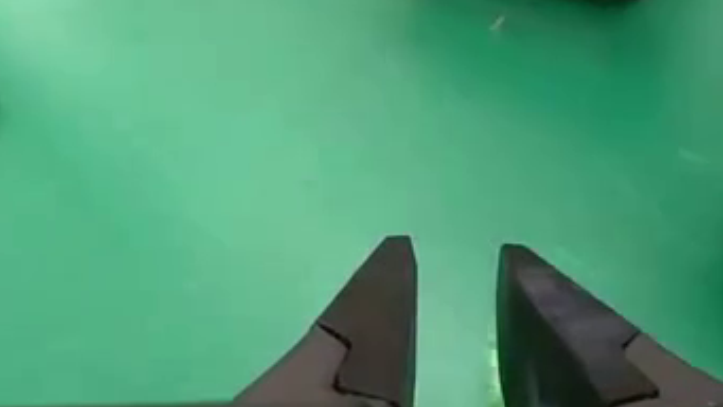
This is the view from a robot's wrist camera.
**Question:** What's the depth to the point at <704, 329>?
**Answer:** 167 millimetres.

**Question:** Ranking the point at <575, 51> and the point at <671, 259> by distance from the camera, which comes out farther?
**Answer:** The point at <575, 51>.

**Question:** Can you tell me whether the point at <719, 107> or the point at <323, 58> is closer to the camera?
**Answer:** The point at <719, 107>.

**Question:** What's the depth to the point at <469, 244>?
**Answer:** 190 millimetres.

